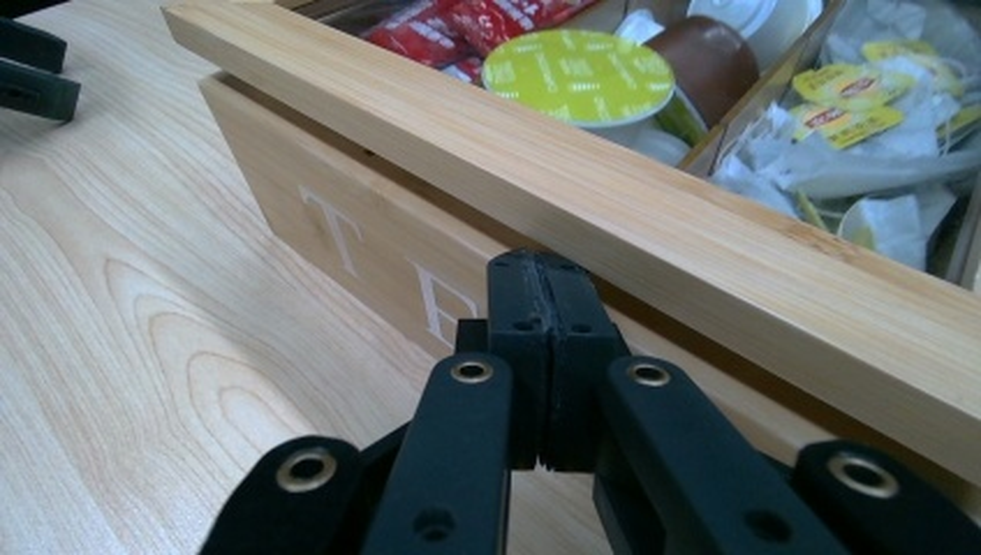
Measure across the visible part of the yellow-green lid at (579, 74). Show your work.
Physical size ≈ 5.2 cm
Edge pixels: (498, 48), (665, 103)
Size in pixels = √((665 - 498)² + (103 - 48)²) = 176 px
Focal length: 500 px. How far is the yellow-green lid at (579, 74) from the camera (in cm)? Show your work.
Distance from the camera = focal length × physical size / size in pixels = 500 × 5.2 / 176 = 14.8 cm
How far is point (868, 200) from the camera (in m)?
0.13
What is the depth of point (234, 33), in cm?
14.5
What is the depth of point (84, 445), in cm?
16.5
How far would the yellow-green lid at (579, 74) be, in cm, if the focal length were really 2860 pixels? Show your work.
Distance from the camera = focal length × physical size / size in pixels = 2860 × 5.2 / 176 = 84.5 cm
